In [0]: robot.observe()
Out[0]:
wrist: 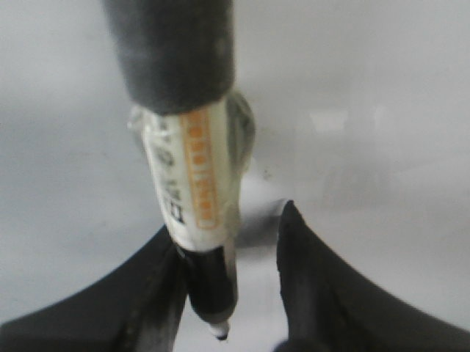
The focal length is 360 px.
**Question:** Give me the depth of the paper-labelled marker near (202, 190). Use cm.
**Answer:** Approx. 7cm

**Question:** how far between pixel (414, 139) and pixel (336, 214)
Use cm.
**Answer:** Approx. 4cm

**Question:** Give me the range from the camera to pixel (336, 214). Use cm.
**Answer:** Approx. 13cm

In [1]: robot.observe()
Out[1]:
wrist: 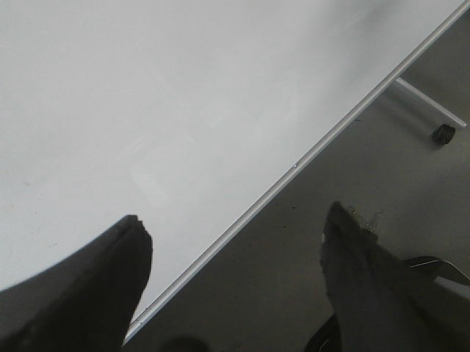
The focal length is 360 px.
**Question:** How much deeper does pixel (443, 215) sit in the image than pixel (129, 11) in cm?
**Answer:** Approx. 82cm

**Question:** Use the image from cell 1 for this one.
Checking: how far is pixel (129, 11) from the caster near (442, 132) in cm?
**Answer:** Approx. 117cm

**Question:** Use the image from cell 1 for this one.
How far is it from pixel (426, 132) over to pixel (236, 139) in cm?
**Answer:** Approx. 104cm

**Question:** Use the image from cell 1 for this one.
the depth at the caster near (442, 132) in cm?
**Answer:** Approx. 119cm

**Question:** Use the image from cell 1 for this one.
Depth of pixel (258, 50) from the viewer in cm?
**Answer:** Approx. 39cm

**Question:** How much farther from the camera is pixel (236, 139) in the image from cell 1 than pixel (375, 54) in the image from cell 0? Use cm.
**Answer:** 34cm

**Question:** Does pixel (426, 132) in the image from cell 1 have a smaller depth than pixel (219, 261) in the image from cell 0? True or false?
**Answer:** False

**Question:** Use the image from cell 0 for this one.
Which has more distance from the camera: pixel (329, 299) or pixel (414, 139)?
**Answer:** Pixel (414, 139)

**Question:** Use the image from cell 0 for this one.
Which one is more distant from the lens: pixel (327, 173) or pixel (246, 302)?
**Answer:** Pixel (246, 302)

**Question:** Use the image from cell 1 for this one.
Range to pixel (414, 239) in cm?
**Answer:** Approx. 110cm

